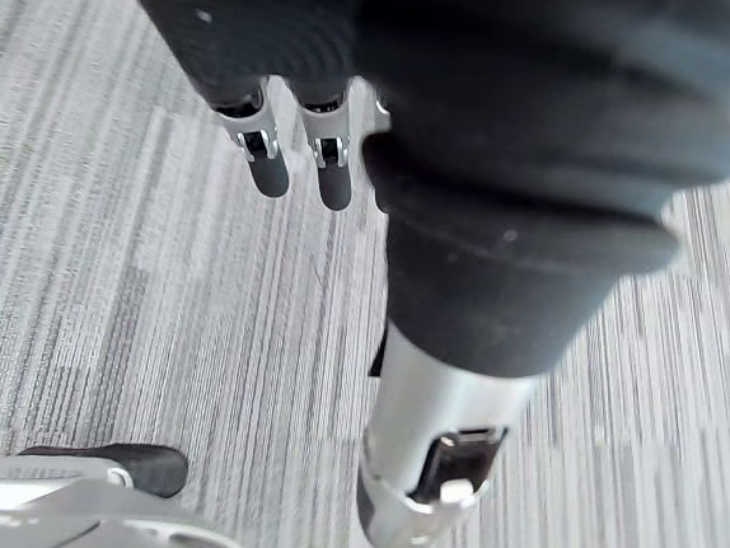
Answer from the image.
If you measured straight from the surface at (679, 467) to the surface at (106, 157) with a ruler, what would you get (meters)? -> Roughly 1.434 meters.
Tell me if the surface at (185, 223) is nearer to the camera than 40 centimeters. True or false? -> False.
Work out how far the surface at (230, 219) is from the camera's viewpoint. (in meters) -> Roughly 0.606 meters.
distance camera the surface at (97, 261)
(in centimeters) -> Roughly 52.2 centimeters.
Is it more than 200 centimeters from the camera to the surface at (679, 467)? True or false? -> False.
